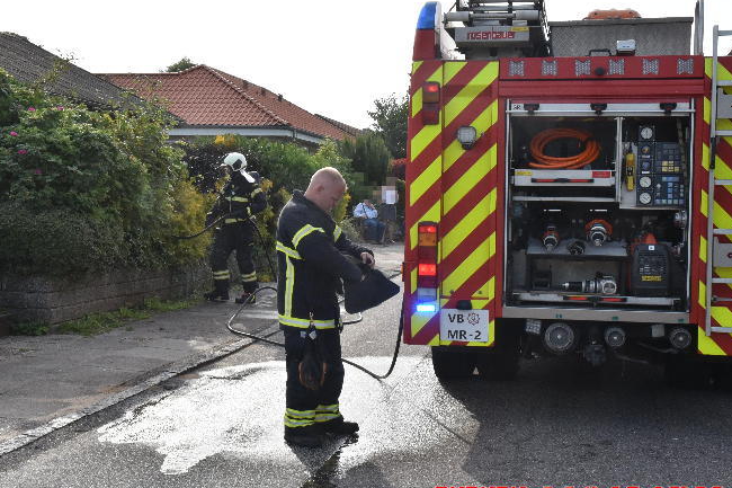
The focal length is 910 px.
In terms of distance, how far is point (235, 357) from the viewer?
8.60 meters

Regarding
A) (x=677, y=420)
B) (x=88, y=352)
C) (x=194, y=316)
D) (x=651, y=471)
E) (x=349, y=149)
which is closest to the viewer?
(x=651, y=471)

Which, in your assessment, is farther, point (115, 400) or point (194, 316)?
point (194, 316)

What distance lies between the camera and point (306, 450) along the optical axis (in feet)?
17.8

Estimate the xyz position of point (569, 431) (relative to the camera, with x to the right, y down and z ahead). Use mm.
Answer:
(1313, 1207, 5875)

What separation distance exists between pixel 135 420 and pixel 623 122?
154 inches

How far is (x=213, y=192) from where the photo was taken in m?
14.3

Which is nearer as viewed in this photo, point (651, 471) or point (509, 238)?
point (651, 471)

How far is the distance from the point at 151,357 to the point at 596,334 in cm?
401

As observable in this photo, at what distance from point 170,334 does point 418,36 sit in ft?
15.0

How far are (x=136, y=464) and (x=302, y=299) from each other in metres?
1.36

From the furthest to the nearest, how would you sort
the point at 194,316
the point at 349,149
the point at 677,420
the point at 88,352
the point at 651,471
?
the point at 349,149 > the point at 194,316 > the point at 88,352 > the point at 677,420 > the point at 651,471

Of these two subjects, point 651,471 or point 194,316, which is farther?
point 194,316

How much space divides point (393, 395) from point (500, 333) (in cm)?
98

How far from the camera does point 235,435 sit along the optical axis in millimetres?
5716

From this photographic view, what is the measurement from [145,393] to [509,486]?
10.7ft

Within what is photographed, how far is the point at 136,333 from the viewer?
371 inches

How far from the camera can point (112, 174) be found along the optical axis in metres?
10.1

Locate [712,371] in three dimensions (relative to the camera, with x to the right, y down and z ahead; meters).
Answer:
(2.70, 0.99, 7.08)

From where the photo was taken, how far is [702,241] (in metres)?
5.95

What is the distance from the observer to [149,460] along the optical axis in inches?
204

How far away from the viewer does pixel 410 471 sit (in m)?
4.97

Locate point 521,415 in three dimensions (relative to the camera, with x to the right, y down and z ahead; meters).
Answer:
(1.08, 1.19, 6.30)
